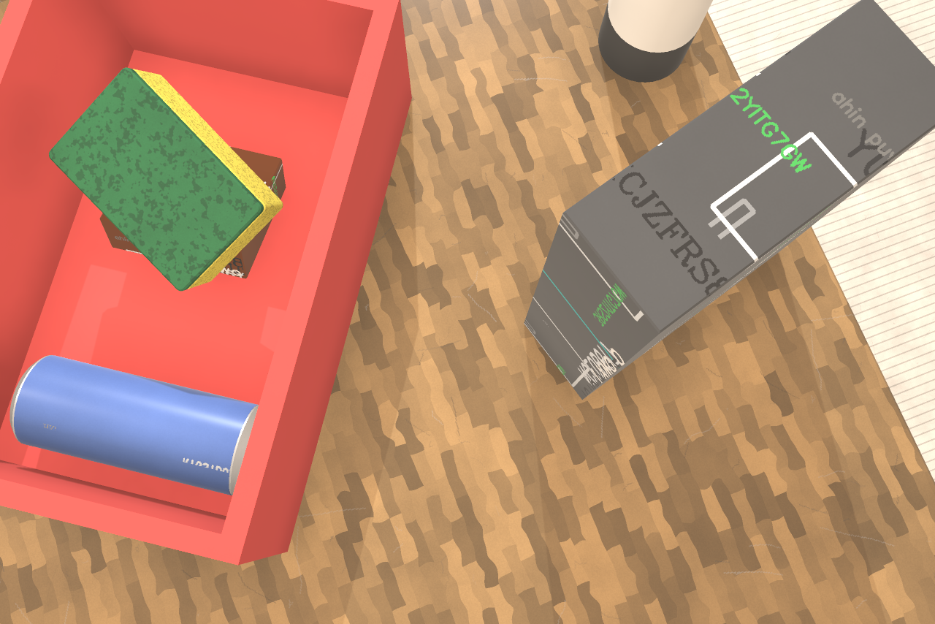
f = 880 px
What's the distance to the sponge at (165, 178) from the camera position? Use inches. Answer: ~18.3 inches.
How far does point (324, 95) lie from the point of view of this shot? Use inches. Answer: ~22.9 inches.
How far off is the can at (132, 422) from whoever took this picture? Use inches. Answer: ~19.0 inches.
